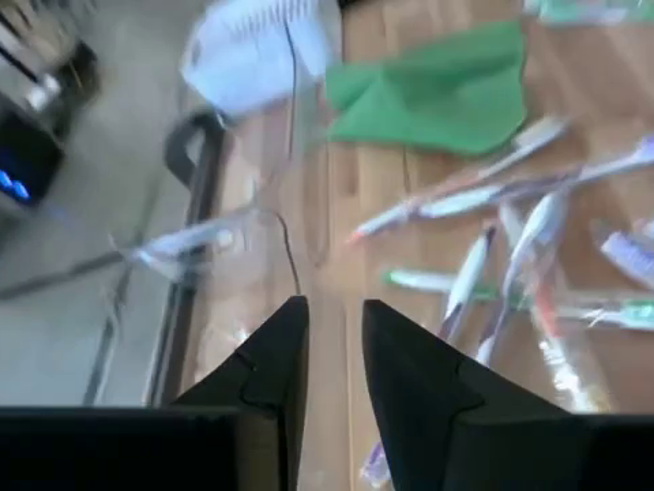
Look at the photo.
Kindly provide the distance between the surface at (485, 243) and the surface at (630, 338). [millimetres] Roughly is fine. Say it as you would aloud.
one hundred millimetres

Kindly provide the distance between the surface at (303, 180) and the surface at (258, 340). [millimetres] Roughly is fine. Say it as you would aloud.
four hundred five millimetres

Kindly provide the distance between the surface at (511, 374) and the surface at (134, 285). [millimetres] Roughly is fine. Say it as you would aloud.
two thousand ninety-seven millimetres

